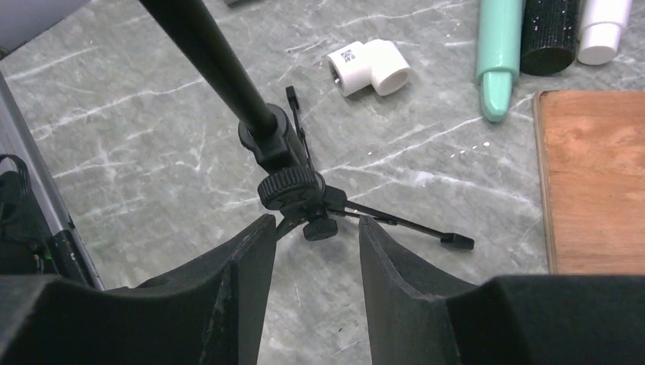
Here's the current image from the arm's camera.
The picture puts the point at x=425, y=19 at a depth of 311mm.
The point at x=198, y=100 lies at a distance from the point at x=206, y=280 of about 277mm.
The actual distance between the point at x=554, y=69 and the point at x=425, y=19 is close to 120mm.
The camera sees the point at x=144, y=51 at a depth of 341mm.
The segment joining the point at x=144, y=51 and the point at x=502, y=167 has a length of 361mm.
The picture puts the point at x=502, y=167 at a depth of 261mm.
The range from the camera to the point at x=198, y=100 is 315mm.
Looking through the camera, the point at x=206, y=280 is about 75mm away.
